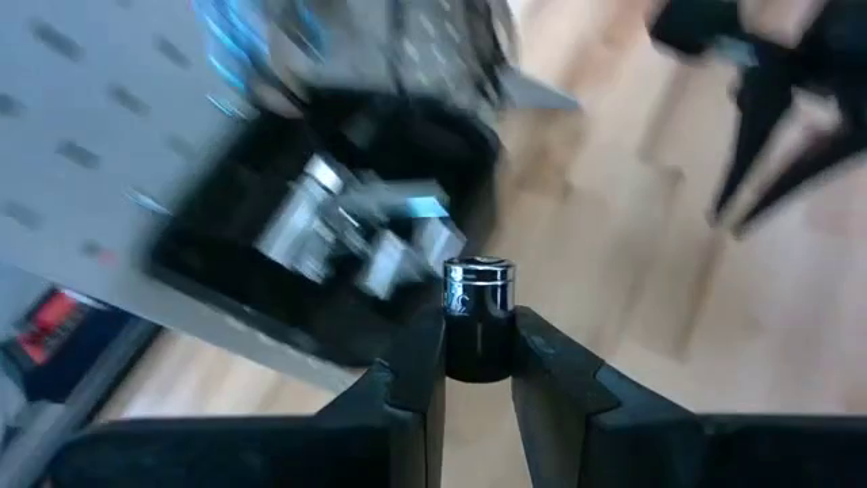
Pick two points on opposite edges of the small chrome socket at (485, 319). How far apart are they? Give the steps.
Actual size ≈ 1.4 cm
Endpoints: (446, 319), (512, 319)
Apparent size = 512 − 446 = 66 px
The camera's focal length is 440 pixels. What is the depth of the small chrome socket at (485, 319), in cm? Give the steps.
Depth = focal length × actual size ÷ apparent size = 440 × 1.4 ÷ 66 = 9.3 cm
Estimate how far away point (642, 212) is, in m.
0.357
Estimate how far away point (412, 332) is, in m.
0.088
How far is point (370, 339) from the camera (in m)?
0.197
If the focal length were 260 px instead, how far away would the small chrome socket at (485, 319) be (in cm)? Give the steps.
Depth = focal length × actual size ÷ apparent size = 260 × 1.4 ÷ 66 = 5.5 cm
